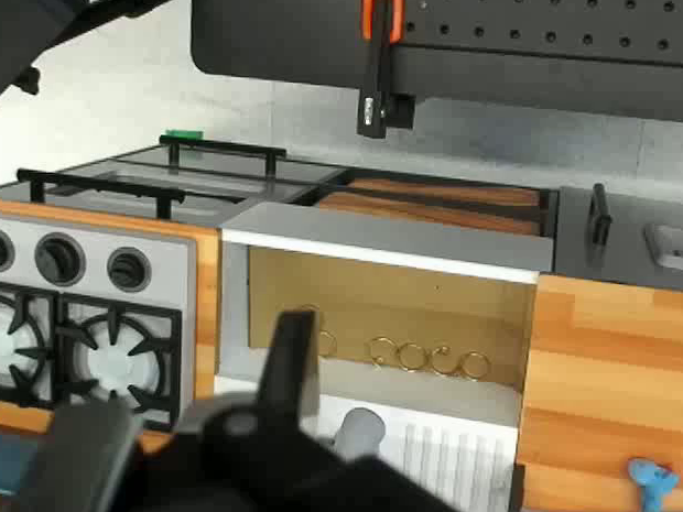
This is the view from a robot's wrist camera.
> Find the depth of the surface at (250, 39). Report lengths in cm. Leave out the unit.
63.7
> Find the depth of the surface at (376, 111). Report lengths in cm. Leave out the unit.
57.1
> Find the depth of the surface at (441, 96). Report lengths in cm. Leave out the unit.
58.9
